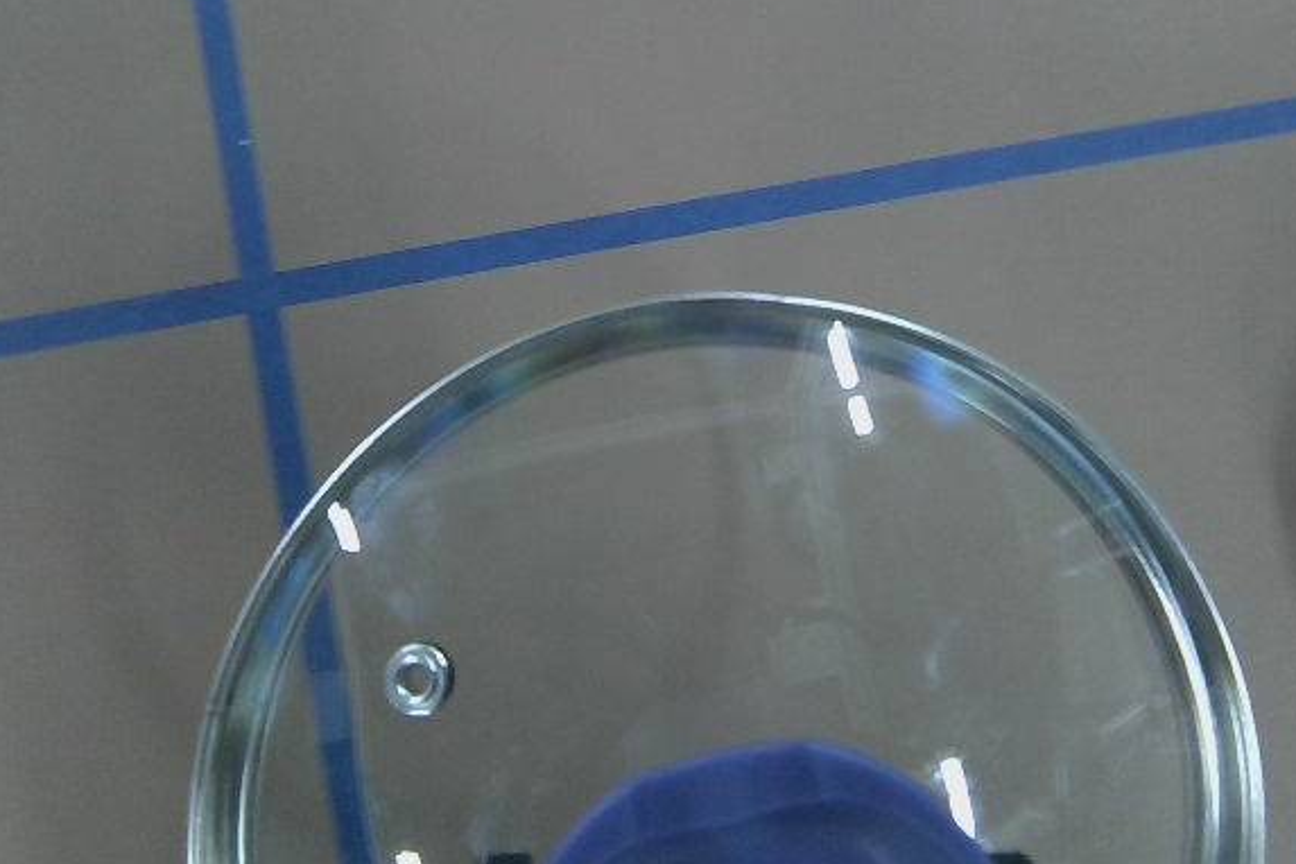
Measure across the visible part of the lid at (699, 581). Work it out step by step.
Actual size ≈ 17.1 cm
Edge pixels: (261, 581), (1197, 581)
Apparent size = 1197 - 261 = 936 px
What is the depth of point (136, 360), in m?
0.293
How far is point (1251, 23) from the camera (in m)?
0.309
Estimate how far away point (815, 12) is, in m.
0.305
